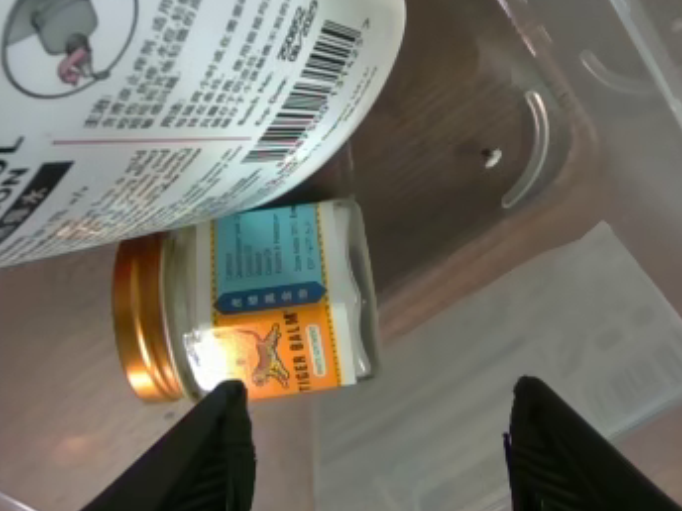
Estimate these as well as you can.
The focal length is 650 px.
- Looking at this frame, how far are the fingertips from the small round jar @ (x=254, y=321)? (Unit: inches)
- 1.5 in
